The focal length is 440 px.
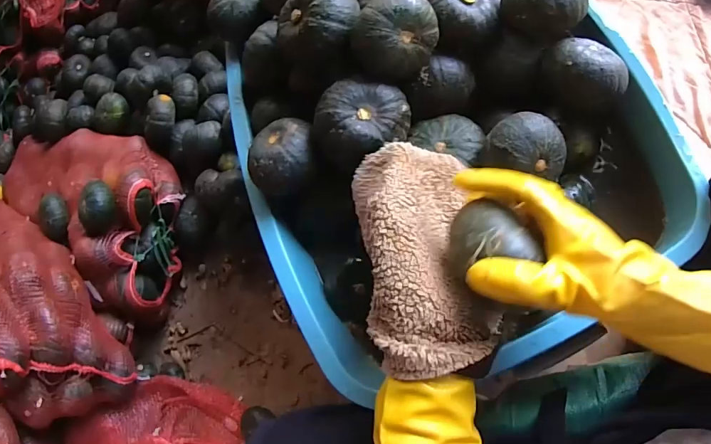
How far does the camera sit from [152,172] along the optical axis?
0.79 meters

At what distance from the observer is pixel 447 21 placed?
42.7 centimetres

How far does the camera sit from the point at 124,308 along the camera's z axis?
749 mm

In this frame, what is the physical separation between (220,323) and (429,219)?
24.29 inches

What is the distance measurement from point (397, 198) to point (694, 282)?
0.746 ft

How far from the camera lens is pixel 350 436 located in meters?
0.34

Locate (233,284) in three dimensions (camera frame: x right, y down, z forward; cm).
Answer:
(-24.7, 11.9, 83.8)

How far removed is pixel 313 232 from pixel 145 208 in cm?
42.4

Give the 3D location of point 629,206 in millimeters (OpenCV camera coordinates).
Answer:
(314, -18, 437)

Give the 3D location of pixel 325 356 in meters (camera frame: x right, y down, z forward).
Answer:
(-0.035, 0.134, 0.430)

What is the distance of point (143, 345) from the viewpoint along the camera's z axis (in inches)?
33.42

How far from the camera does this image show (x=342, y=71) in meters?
0.52

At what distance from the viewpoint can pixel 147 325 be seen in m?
0.82

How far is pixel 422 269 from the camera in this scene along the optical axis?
31.5 centimetres

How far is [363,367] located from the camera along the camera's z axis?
17.11 inches

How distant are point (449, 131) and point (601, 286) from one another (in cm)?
25.4
